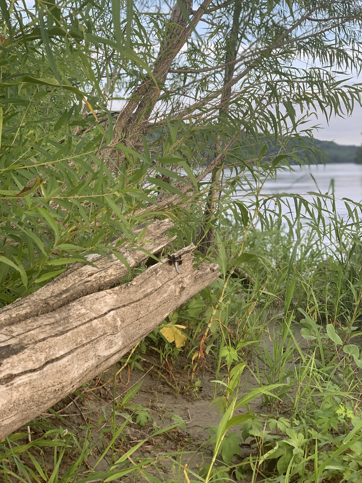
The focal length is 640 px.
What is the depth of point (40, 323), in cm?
117.5
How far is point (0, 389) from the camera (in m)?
1.054
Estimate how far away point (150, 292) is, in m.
1.413
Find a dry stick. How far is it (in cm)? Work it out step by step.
Location: (117, 372)
Edges: (88, 391), (139, 342)
Apparent size = √((139 - 88)² + (391 - 342)²) = 71 px
Actual size ≈ 16.1 cm
Distance from the camera = focal length · actual size / apparent size = 640 · 16.1 / 71 = 145.1 cm
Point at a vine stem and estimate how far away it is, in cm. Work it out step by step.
Location: (218, 303)
Edges: (183, 393), (256, 206)
Apparent size = √((256 - 183)² + (393 - 206)²) = 201 px
Actual size ≈ 49.6 cm
Distance from the camera = focal length · actual size / apparent size = 640 · 49.6 / 201 = 157.9 cm
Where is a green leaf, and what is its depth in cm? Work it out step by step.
Location: (49, 275)
Edges: (34, 281), (66, 268)
Apparent size = √((66 - 34)² + (281 - 268)²) = 35 px
Actual size ≈ 6.6 cm
Distance from the camera = focal length · actual size / apparent size = 640 · 6.6 / 35 = 120.7 cm
